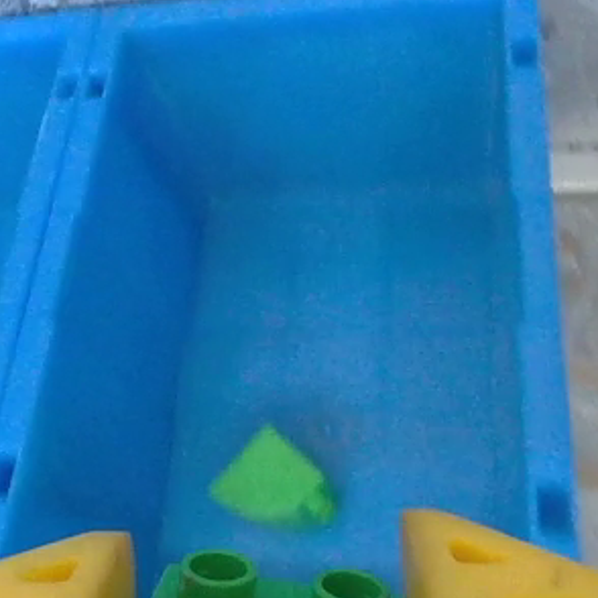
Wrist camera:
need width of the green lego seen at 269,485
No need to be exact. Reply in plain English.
The physical width of the green lego seen at 269,485 comes out to 4 cm.
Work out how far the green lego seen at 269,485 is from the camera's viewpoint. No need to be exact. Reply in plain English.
The green lego seen at 269,485 is at a depth of 27 cm.
